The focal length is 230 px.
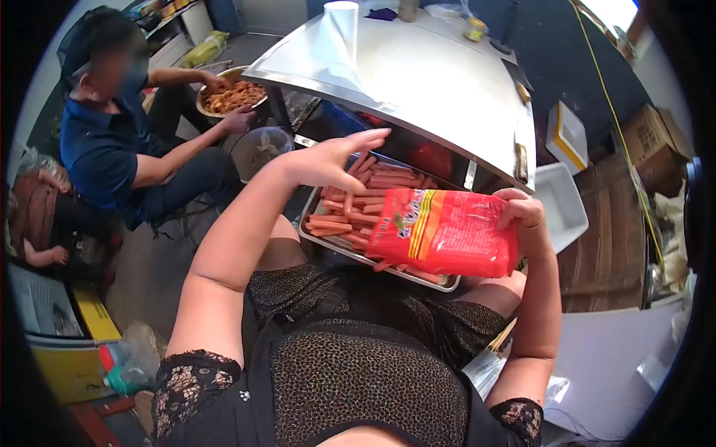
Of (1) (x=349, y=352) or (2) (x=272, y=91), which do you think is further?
(2) (x=272, y=91)

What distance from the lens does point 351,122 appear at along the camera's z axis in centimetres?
88.7

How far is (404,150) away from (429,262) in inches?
24.30

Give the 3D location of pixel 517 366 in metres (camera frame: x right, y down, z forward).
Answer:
(0.276, 0.255, 0.249)

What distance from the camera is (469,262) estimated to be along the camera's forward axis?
0.286 m

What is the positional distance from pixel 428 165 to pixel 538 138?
63.3 centimetres

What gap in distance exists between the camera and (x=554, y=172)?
0.630 m

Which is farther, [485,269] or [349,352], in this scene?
[485,269]

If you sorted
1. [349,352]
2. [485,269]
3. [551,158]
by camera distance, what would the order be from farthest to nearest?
1. [551,158]
2. [485,269]
3. [349,352]

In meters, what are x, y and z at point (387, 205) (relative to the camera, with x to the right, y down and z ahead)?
(0.066, -0.021, 0.464)

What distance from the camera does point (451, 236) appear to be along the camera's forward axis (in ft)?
1.099

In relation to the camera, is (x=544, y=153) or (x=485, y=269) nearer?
(x=485, y=269)

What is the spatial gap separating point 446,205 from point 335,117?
759 mm

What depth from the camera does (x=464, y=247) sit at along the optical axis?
0.302m

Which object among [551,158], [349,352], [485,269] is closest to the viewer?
[349,352]

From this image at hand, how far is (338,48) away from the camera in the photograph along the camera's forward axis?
0.384m

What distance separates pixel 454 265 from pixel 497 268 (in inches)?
2.59

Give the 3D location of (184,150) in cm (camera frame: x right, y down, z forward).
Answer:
(-48.2, -18.7, 49.9)

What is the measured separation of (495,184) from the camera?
797 millimetres

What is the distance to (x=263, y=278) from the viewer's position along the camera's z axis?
1.348 ft

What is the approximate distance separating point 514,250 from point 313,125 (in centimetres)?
104.6

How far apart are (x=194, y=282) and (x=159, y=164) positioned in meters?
0.461

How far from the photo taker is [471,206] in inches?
12.98
